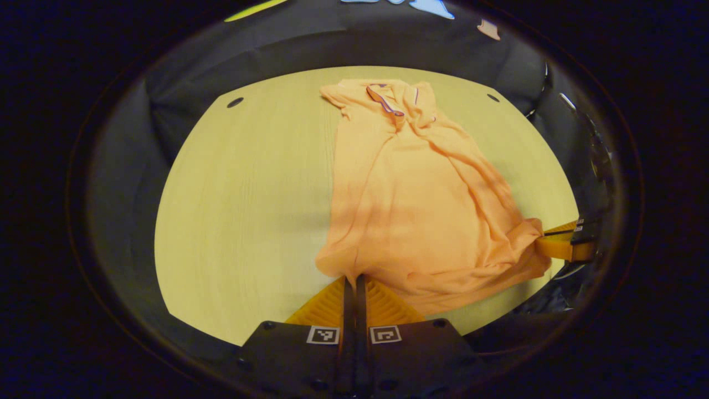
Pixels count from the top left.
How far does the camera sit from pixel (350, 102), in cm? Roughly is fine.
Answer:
Its depth is about 30 cm.
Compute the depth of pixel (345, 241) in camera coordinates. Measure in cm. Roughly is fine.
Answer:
Looks like 20 cm.
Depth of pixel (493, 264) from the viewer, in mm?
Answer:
The camera is 171 mm from pixel (493, 264).
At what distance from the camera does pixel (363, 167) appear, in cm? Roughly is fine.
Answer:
Close to 24 cm.
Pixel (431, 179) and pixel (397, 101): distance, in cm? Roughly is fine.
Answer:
Straight line: 23 cm.
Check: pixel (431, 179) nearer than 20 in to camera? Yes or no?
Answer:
yes
